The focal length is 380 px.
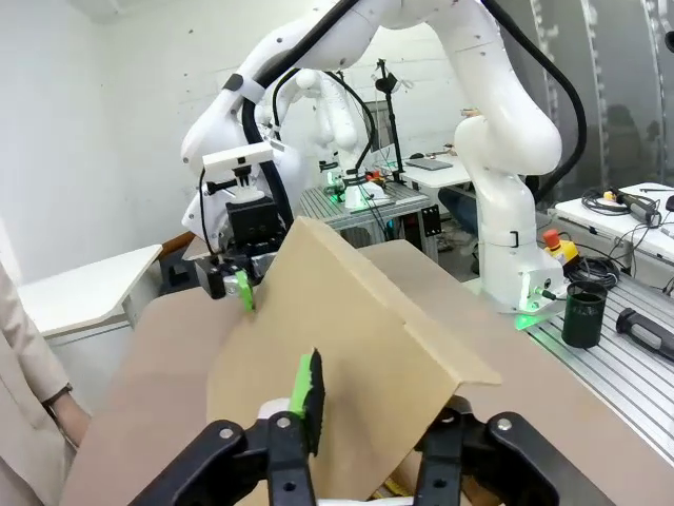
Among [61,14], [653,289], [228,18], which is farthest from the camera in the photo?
[228,18]

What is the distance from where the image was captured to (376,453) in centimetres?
11.4

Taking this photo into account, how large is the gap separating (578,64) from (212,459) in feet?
10.89

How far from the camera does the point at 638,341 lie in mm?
532

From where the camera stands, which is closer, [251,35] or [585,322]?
[585,322]

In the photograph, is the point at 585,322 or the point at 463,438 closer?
the point at 463,438

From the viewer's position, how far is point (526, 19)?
2.60 m

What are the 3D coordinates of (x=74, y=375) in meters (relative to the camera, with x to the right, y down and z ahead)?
(-0.862, 0.383, 1.001)

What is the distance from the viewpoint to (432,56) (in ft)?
10.27

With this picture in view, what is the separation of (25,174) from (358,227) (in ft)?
5.56

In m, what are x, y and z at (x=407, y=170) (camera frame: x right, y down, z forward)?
(0.417, -0.528, 2.212)

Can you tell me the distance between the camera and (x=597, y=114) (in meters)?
2.32

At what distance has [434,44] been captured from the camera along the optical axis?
3094mm

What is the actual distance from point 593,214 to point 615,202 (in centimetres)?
11.6

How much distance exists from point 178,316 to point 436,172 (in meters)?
1.71

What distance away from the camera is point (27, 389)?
36.8 cm

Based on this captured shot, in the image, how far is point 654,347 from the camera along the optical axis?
49.3 centimetres

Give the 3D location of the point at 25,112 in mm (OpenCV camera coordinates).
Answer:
(-1617, -760, 1393)

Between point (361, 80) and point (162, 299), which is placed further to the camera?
point (361, 80)

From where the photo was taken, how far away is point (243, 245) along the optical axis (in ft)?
1.28

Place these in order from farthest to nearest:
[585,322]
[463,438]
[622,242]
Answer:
[622,242] → [585,322] → [463,438]

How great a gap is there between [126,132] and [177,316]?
8.800 feet

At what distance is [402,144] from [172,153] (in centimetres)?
200.4
